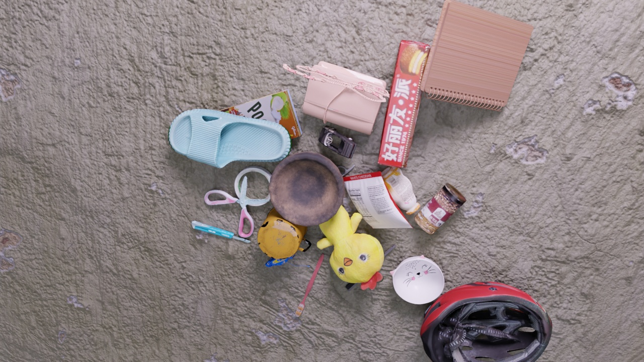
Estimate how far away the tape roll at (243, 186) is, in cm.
106.8
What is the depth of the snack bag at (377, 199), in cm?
99.3
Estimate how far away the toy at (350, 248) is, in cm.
104.5
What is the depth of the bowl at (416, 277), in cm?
106.1
